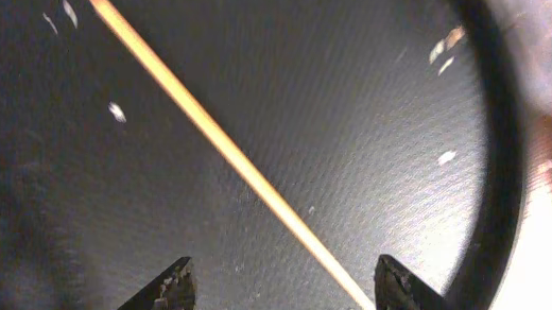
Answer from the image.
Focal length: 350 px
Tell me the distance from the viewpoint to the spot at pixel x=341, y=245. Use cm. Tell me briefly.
The distance between the lens and the spot at pixel x=341, y=245 is 21.4 centimetres.

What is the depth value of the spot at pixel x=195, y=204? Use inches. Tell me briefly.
The z-distance from the camera to the spot at pixel x=195, y=204 is 8.0 inches.

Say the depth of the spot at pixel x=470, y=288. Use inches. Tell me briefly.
Relative to the camera, the spot at pixel x=470, y=288 sits at a depth of 8.6 inches.

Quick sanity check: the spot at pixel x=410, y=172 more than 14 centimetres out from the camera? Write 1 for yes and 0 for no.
1

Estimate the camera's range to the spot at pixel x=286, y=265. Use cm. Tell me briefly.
The z-distance from the camera to the spot at pixel x=286, y=265 is 21.1 centimetres.

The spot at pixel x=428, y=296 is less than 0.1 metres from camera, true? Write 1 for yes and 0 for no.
1

